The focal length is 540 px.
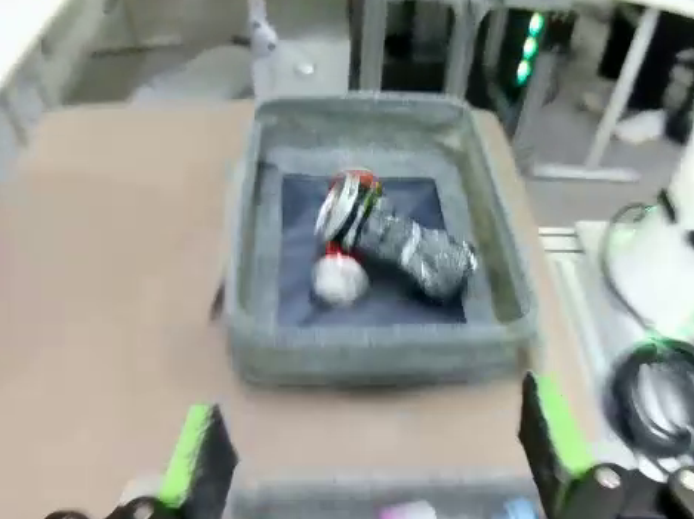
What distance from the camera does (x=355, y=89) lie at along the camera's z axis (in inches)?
69.37

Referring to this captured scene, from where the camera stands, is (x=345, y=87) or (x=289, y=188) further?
(x=345, y=87)

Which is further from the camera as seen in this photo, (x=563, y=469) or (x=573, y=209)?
(x=573, y=209)

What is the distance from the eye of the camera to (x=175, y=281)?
464mm

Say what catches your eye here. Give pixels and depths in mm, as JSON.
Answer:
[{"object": "basket", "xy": [379, 352], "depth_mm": 351}, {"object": "dark can", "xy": [422, 252], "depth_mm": 439}, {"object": "red can", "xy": [338, 281], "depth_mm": 423}]

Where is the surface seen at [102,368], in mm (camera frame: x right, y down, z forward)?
(-200, 90, 404)

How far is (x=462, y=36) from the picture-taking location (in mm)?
1417

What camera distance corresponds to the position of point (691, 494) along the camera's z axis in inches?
3.13

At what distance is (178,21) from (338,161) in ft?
8.261

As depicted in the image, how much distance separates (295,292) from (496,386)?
0.187 meters

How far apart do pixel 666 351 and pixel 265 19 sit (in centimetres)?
135.8

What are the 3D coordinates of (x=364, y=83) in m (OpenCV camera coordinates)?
(0.056, -0.558, 1.642)

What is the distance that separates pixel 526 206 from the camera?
1.831ft

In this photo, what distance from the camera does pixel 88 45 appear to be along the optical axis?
94.23 inches

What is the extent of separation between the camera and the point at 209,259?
1.583ft

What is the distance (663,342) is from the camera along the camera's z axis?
57.1cm

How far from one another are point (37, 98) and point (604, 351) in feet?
5.620

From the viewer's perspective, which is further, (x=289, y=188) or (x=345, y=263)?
(x=289, y=188)
